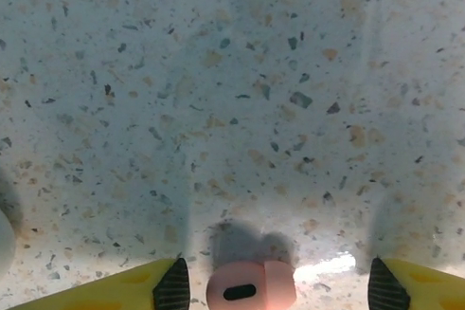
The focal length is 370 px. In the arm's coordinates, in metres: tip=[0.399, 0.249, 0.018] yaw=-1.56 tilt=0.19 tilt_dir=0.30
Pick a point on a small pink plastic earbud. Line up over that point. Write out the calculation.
Small pink plastic earbud: pixel (241, 296)
Going straight down, the gripper lands at: (278, 278)
Gap right in the image ~ -0.008 m
Gap up in the image ~ -0.001 m
Image right, in the arm's axes = (cos(yaw), sin(yaw)) = (cos(-1.56), sin(-1.56)) = (0.011, -1.000)
Image up, in the arm's axes = (-sin(yaw), cos(yaw)) = (1.000, 0.011)
Move = gap right * image right + gap up * image up = -0.008 * (0.011, -1.000) + (-0.001) * (1.000, 0.011) = (-0.001, 0.008) m
New position = tip + move = (0.399, 0.249) + (-0.001, 0.008) = (0.398, 0.257) m
Distance to move = sqrt((-0.001)**2 + 0.008**2) = 0.008 m
Lined up before moving (within 0.02 m)? 0.008 < 0.02, so yes
